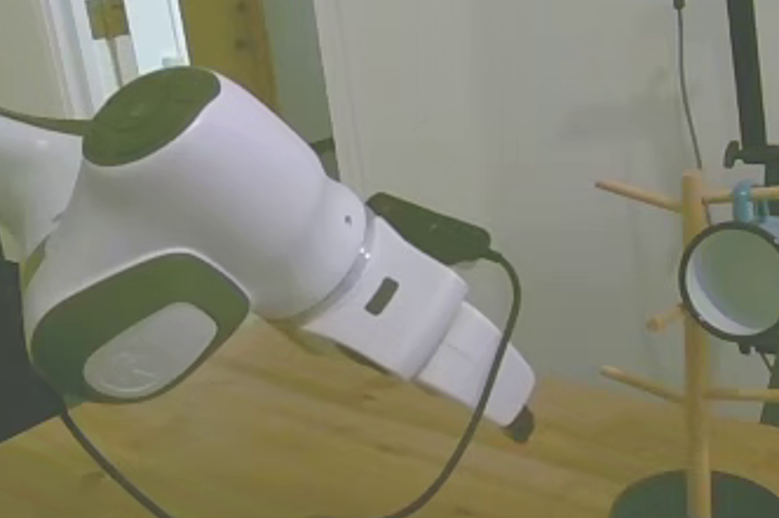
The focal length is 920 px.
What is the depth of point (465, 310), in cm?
49.7
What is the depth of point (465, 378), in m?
0.494
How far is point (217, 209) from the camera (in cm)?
43.5
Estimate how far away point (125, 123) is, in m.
0.429
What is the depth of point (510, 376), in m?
0.513
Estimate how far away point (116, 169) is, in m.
0.420
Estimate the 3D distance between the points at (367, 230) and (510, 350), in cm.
10.4
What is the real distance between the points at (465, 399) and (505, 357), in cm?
3.3
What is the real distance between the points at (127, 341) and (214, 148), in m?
0.105
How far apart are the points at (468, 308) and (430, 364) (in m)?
0.037
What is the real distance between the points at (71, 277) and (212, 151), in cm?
9.5
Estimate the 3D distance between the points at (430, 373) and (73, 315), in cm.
18.2
